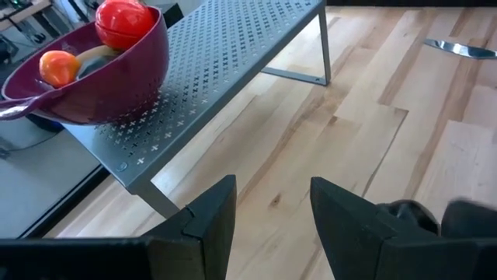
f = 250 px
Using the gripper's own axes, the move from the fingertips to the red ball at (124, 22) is 12.8 centimeters to the left, 8.1 centimeters up and 15.8 centimeters forward.
